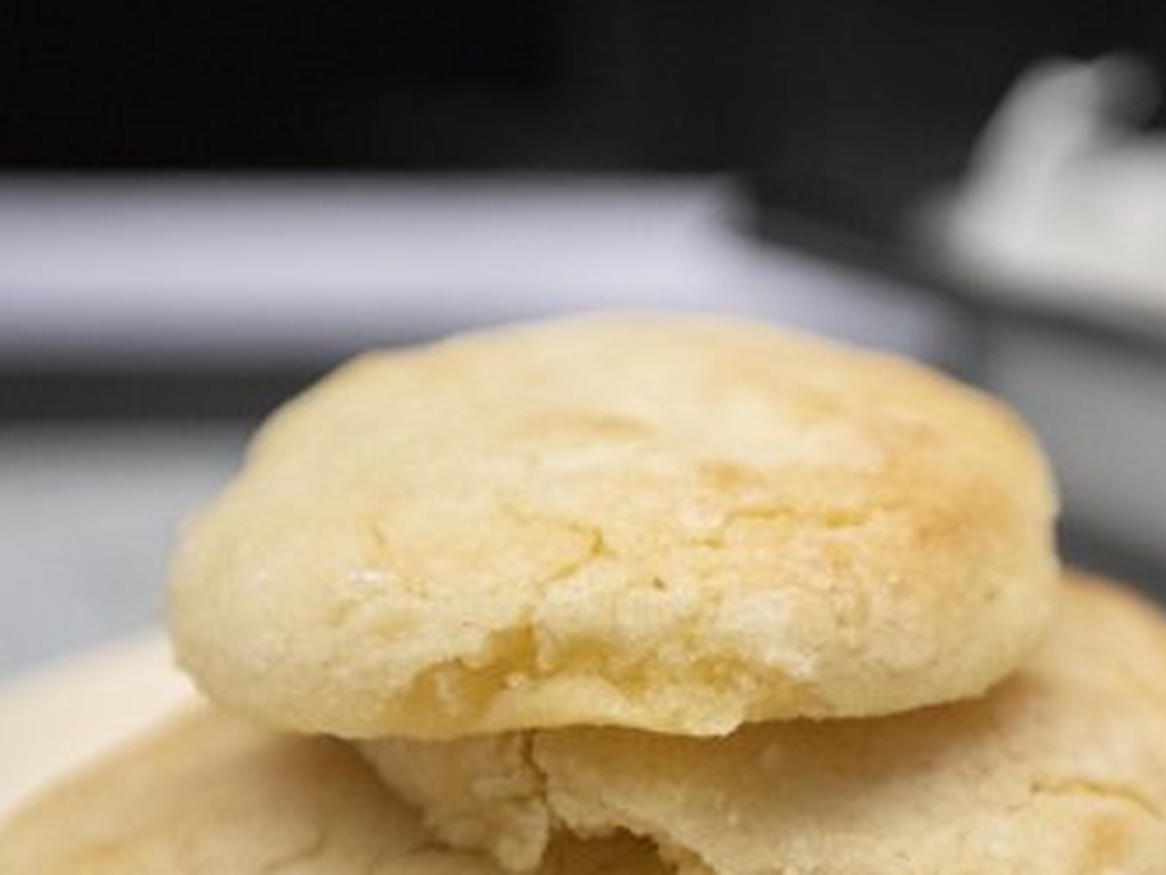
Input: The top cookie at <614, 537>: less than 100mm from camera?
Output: Nope.
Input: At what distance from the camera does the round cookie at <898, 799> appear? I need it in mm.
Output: 319mm.
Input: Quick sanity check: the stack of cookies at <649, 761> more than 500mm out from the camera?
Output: Nope.
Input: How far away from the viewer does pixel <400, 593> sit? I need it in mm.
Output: 309mm.
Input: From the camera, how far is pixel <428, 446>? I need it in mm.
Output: 330mm.
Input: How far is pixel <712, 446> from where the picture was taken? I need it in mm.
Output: 329mm.
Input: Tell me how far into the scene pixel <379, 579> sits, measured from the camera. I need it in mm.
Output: 310mm.
